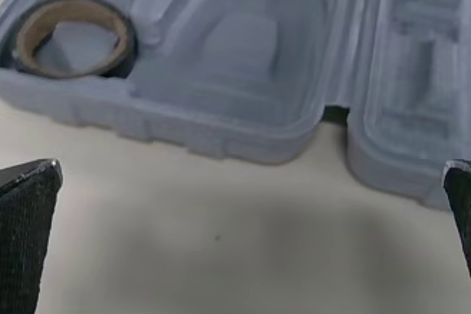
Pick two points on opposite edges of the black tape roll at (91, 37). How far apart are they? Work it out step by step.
True span ≈ 4.3 cm
Edges: (16, 37), (135, 37)
Apparent span = 135 - 16 = 119 px
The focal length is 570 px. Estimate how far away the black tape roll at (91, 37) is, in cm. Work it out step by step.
Depth = focal length * true span / apparent span = 570 * 4.3 / 119 = 20.6 cm
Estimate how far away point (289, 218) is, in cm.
17.3
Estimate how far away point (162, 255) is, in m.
0.166
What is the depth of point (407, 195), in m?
0.175
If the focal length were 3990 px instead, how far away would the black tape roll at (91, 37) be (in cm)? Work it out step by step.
Depth = focal length * true span / apparent span = 3990 * 4.3 / 119 = 144.2 cm
